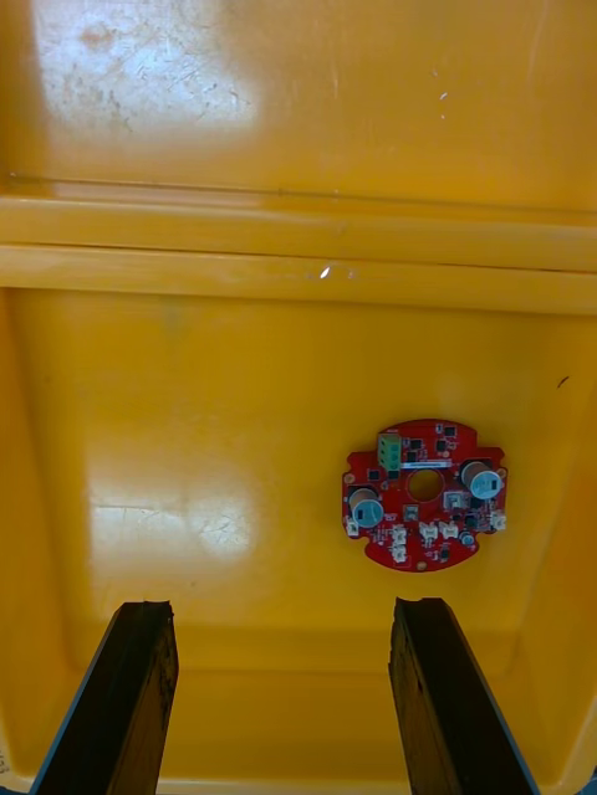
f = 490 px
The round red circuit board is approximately 9.0 centimetres in width.
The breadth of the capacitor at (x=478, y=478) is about 2.0 centimetres.
